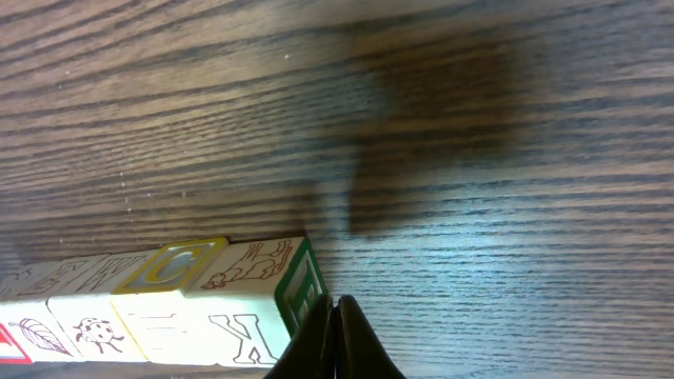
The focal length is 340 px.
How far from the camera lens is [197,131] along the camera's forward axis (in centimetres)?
10.8

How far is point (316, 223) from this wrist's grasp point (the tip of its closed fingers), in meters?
0.03

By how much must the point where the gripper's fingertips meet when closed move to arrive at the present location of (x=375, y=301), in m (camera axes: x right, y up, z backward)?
(0.015, -0.005, -0.025)

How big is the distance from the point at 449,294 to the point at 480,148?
5.0cm

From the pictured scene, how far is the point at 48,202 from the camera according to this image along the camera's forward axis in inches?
5.50

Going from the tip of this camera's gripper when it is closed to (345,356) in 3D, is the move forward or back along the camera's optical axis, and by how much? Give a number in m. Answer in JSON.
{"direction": "back", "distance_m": 0.031}

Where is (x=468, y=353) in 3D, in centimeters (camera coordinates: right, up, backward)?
(4.8, -5.8, -12.0)

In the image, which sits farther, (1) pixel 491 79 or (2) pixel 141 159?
(2) pixel 141 159

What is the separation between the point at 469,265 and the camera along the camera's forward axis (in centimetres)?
10.5

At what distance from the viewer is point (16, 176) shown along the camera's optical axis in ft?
0.45

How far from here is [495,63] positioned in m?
0.08

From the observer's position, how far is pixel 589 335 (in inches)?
4.15

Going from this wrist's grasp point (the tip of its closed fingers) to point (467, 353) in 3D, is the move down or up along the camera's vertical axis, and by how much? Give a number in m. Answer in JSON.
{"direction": "down", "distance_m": 0.024}

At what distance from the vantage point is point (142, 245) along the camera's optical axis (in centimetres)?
13.7

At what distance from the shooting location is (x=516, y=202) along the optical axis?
9.3cm

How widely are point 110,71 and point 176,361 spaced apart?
0.10 m

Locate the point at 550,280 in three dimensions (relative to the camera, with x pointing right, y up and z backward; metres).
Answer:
(0.064, -0.027, -0.101)

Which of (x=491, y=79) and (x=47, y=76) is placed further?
(x=47, y=76)

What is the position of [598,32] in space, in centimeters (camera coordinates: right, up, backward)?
(5.7, 3.4, -7.3)

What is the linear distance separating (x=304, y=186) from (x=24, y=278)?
0.437ft

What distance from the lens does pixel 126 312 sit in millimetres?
109

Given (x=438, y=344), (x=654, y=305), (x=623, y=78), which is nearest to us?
(x=623, y=78)

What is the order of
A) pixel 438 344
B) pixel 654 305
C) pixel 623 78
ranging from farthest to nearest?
pixel 438 344 > pixel 654 305 > pixel 623 78

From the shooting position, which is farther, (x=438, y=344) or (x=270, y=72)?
(x=438, y=344)

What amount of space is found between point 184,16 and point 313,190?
0.200 feet

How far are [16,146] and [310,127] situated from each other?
0.395ft

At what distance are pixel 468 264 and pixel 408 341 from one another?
41mm
